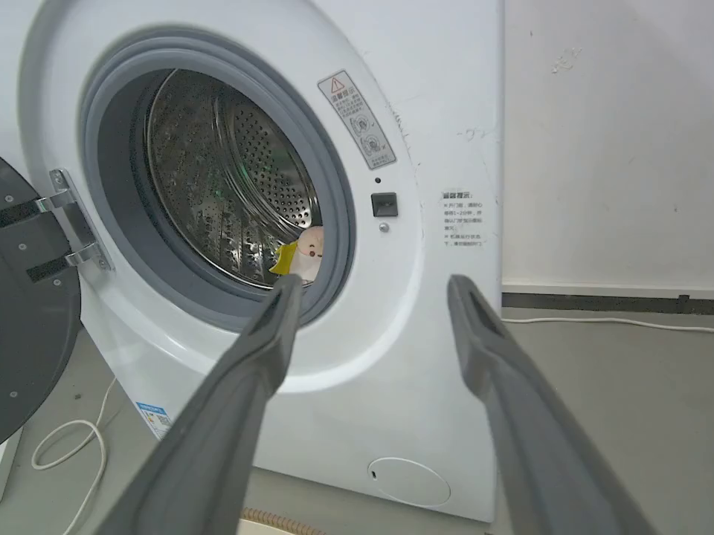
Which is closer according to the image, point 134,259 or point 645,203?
point 134,259

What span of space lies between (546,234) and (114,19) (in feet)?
2.534

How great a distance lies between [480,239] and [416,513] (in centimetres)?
44.1

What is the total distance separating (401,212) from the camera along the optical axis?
1.115 feet

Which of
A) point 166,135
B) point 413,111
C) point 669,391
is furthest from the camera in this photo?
point 669,391

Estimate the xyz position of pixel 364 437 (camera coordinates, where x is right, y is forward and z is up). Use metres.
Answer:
(0.009, 0.452, -0.213)

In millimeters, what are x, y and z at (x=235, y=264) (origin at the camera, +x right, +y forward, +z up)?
(-188, 584, 6)

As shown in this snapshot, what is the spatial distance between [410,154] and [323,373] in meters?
0.276

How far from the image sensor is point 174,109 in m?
0.468

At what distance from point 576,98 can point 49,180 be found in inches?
32.13

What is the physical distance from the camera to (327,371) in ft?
1.452

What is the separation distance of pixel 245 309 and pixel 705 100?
0.803 m

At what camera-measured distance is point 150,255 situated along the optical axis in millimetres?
528

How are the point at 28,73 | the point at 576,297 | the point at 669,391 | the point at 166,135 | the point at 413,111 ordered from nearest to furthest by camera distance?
the point at 413,111, the point at 28,73, the point at 166,135, the point at 669,391, the point at 576,297

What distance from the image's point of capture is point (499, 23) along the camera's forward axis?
0.240 metres

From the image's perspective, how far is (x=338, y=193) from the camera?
35.3cm

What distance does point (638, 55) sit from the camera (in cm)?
59.7

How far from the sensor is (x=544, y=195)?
2.469ft

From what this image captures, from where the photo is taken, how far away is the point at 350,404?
434 millimetres

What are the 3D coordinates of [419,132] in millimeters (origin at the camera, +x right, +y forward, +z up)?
(49, 291, 104)

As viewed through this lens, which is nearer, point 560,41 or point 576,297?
point 560,41

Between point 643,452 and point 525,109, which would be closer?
point 643,452

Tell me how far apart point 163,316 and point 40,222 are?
0.592 feet
